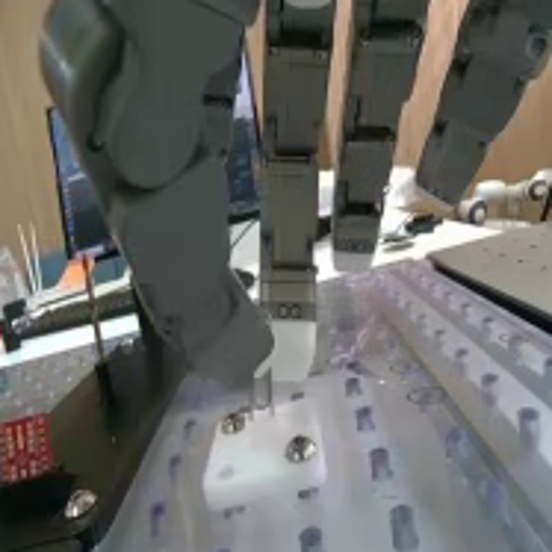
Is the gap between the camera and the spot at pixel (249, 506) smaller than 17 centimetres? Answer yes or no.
Yes.
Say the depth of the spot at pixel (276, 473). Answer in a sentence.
Judging by eye, the spot at pixel (276, 473) is 12.4 centimetres from the camera.
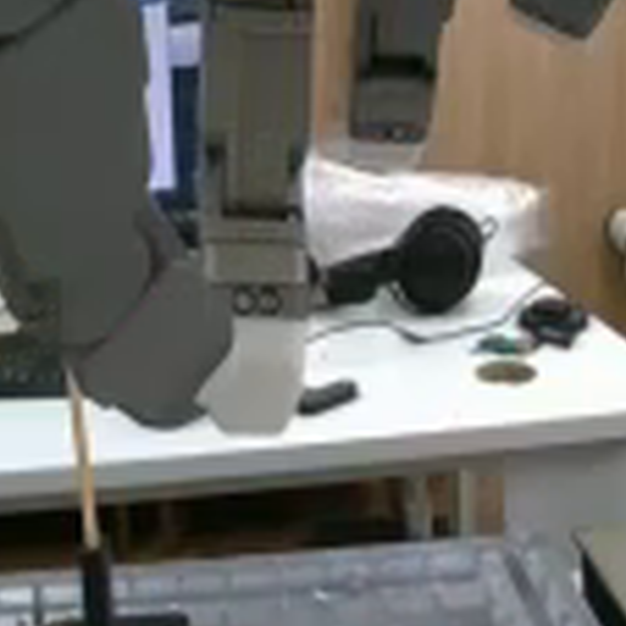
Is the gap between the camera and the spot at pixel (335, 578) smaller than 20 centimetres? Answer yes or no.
No.
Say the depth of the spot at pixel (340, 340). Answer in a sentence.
Judging by eye, the spot at pixel (340, 340) is 91.1 centimetres from the camera.
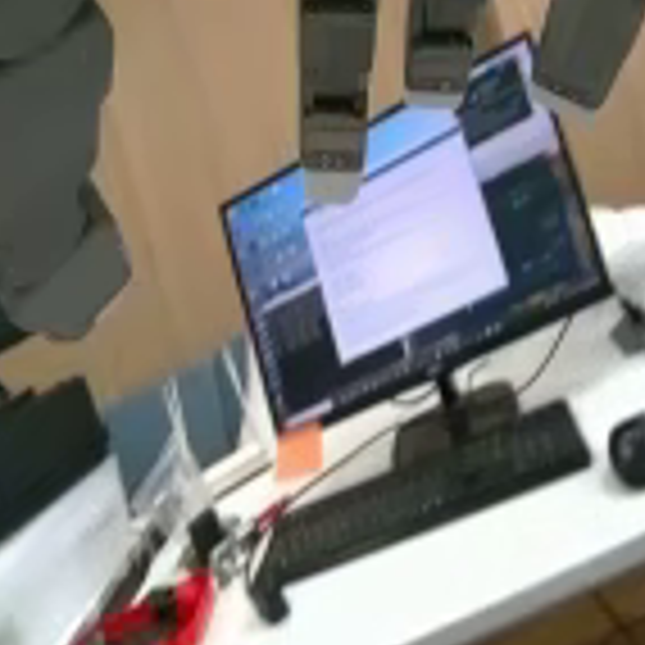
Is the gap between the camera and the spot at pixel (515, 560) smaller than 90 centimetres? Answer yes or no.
Yes.
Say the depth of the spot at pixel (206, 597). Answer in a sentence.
Judging by eye, the spot at pixel (206, 597) is 84.4 centimetres from the camera.
